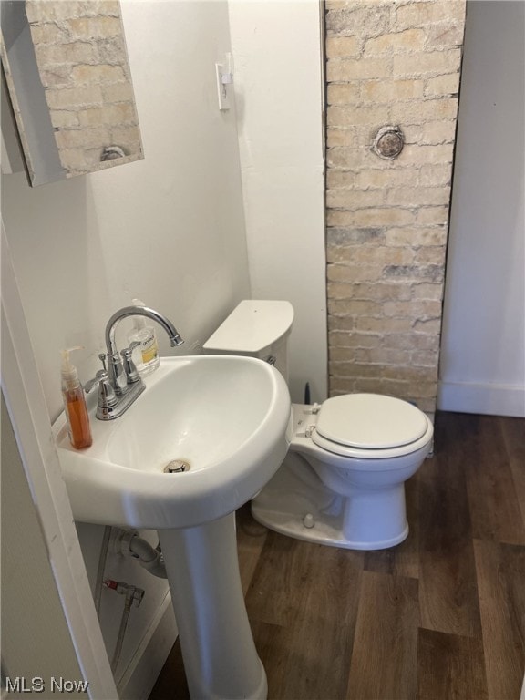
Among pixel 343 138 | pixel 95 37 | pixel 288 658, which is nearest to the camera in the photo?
pixel 95 37

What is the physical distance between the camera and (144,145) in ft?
4.59

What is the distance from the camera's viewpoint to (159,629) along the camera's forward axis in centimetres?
155

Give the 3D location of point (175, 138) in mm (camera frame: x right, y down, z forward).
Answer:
(-241, -585, 1560)

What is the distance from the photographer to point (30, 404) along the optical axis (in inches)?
27.8

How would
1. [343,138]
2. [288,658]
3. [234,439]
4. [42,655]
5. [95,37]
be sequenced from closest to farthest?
[42,655] → [95,37] → [234,439] → [288,658] → [343,138]

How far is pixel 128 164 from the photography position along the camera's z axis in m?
1.34

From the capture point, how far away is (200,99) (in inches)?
66.4

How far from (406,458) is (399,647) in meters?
0.52

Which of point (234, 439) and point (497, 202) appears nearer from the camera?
point (234, 439)

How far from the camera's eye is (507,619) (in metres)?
1.62

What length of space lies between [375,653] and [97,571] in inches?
32.2

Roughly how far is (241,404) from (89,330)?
0.38 meters

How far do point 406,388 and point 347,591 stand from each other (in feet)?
2.94

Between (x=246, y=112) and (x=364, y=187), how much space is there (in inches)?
19.7

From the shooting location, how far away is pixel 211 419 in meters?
1.35

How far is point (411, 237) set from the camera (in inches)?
82.4

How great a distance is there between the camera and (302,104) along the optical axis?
1956 millimetres

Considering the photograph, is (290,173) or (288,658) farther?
(290,173)

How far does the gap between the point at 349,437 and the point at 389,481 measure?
191 mm

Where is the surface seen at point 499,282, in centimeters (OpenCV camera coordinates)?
(100, -29, 236)

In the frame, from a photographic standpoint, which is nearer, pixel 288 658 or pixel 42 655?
pixel 42 655

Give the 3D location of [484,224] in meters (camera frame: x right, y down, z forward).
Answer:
(0.90, -0.51, 2.29)
